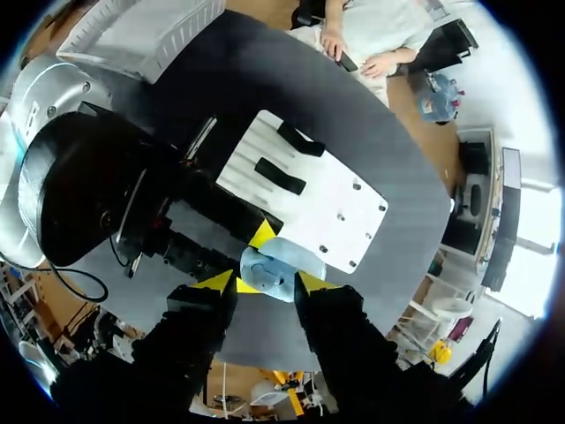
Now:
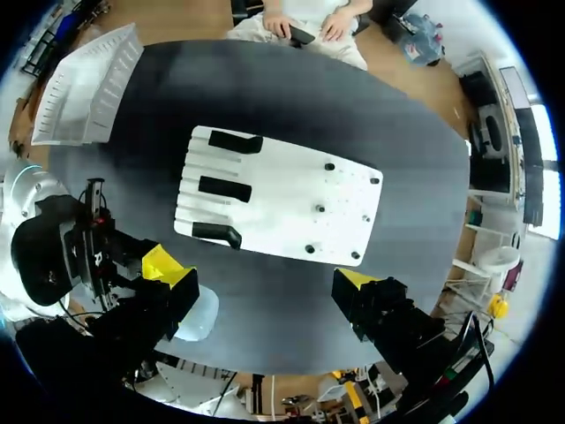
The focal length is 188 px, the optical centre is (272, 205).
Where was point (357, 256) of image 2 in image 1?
[354, 265]
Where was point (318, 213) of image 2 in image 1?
[339, 221]
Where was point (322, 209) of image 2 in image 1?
[343, 219]
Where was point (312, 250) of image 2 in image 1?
[325, 250]
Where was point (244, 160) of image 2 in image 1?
[296, 157]
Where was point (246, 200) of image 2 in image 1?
[298, 193]
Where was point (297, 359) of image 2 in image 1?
[272, 351]
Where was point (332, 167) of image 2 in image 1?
[358, 187]
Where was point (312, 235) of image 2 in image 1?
[329, 237]
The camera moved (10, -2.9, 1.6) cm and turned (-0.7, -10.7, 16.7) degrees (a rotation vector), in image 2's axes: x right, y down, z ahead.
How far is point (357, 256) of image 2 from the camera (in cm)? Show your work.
In image 1: (354, 265)
Lens distortion: too large to triangulate
Estimated depth: about 26.6 cm
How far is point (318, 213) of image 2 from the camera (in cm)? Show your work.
In image 1: (339, 221)
Lens distortion: small
Corrected for the turn = (339, 221) rotated by (0.7, 10.7, -16.7) degrees = (383, 193)
Disparity in x = 383 - 318 = 65 px
Pixels from centre = 383 - 272 = 111 px
Depth = (focal length * move right - pixels from centre * move ahead) / disparity = (188 * 10 - 111 * 1.6) / 65 = (1880 - 177.6) / 65 = 1702.4 / 65 = 26.2 cm
